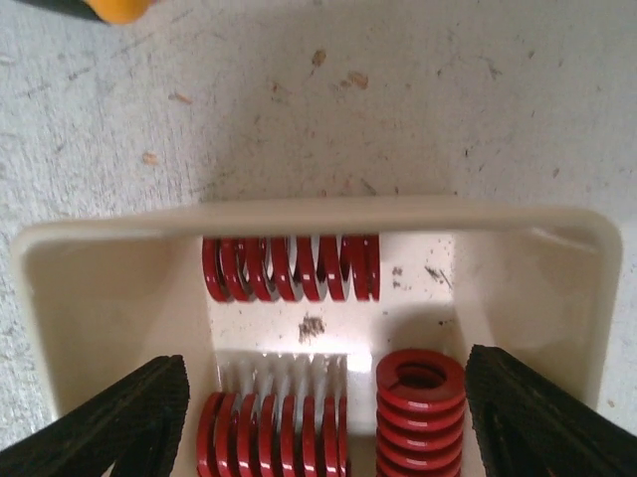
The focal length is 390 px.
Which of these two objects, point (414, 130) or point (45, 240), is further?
point (414, 130)

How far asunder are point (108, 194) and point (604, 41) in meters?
0.171

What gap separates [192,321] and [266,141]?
67 millimetres

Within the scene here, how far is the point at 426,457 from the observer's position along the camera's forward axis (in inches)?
4.74

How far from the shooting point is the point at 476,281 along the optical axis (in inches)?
4.96

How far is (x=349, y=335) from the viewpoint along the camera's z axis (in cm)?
14.4

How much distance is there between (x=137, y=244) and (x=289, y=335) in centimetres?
6.6

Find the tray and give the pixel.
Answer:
[318, 214]

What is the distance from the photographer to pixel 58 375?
0.253 ft

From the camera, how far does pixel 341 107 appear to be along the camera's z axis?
126 millimetres

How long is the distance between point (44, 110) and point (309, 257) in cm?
10.9

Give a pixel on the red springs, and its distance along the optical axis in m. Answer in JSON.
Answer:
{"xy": [291, 268], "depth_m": 0.114}

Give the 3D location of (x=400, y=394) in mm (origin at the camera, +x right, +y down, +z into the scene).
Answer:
(27, 49, 120)

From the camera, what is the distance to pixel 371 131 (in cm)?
12.7

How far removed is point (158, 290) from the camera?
11.4 centimetres

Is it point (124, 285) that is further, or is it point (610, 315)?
point (124, 285)

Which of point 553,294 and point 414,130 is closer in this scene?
point 553,294

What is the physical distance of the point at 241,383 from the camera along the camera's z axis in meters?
0.152

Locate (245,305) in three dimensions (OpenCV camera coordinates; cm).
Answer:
(-2.6, 2.6, 14.4)
